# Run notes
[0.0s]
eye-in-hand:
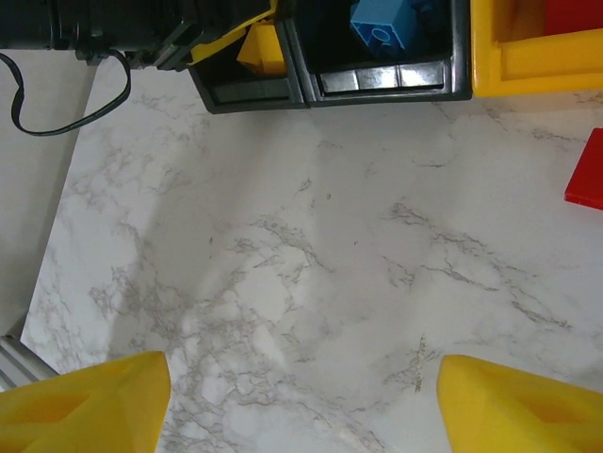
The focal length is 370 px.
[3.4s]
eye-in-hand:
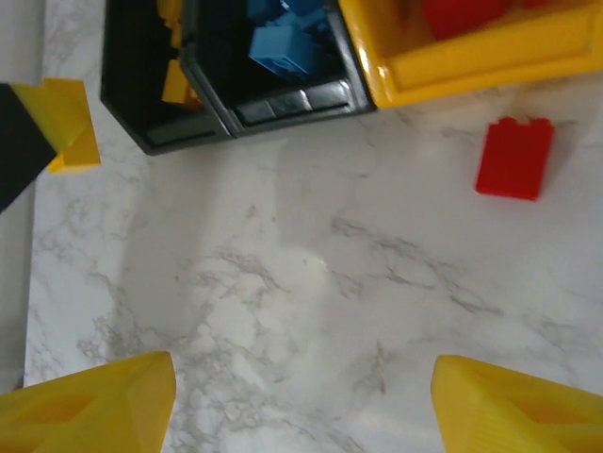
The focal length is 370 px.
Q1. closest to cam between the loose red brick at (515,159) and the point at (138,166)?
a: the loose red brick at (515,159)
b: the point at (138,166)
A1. a: the loose red brick at (515,159)

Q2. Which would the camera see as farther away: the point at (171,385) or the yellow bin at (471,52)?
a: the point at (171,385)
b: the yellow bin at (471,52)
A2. b: the yellow bin at (471,52)

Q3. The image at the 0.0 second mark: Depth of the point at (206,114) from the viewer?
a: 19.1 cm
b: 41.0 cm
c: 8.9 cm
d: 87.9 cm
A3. b: 41.0 cm

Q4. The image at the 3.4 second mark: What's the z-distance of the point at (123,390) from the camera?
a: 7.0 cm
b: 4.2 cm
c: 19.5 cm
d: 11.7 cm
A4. a: 7.0 cm

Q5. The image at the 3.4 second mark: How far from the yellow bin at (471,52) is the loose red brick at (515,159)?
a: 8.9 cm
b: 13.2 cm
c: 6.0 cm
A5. c: 6.0 cm

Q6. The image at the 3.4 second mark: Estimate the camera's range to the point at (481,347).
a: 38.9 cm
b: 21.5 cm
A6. b: 21.5 cm

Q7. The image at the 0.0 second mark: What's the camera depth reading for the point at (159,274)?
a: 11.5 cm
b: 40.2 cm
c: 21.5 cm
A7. b: 40.2 cm

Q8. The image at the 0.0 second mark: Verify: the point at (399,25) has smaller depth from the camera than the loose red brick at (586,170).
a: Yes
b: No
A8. b: No

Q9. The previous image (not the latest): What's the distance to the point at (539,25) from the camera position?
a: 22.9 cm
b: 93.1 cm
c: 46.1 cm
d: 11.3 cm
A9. a: 22.9 cm

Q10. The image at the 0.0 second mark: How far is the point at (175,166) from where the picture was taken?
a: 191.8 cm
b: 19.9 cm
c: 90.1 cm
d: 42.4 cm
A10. d: 42.4 cm

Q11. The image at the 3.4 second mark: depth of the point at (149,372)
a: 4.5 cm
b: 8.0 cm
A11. b: 8.0 cm

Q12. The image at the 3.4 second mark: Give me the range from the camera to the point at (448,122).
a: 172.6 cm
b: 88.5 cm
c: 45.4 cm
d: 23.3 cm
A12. d: 23.3 cm

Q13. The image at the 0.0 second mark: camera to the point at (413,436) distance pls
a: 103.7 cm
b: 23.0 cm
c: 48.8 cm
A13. b: 23.0 cm

